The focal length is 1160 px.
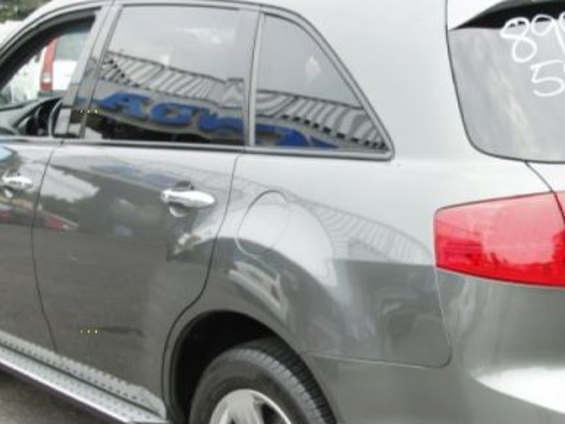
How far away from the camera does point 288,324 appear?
10.1 feet

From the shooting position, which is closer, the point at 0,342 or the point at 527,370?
the point at 527,370

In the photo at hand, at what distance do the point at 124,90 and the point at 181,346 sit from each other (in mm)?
925

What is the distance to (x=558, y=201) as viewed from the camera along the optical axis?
2704 mm

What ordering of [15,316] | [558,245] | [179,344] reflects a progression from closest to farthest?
[558,245] → [179,344] → [15,316]

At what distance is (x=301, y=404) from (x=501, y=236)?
2.44 feet

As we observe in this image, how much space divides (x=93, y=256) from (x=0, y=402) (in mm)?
1597

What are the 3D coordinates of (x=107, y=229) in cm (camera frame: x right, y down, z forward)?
(-56, 6, 381)

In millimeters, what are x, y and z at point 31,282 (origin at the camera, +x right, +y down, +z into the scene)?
(-908, 257, 4289)

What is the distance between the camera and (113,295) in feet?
12.6

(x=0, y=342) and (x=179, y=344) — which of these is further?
(x=0, y=342)

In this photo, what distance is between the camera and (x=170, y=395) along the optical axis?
145 inches

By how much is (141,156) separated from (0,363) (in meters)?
1.23

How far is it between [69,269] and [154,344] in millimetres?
530

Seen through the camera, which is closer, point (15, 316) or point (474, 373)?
point (474, 373)

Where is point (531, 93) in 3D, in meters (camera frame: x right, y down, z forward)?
(0.63, -0.30, 2.89)

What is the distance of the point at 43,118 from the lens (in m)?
4.50

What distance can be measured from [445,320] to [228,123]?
1073mm

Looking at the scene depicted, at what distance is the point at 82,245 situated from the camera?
394 centimetres

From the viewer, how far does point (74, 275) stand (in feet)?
13.2

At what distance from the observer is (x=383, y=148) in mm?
3007

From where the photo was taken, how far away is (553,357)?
2696 millimetres

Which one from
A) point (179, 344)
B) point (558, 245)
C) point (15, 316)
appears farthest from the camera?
point (15, 316)
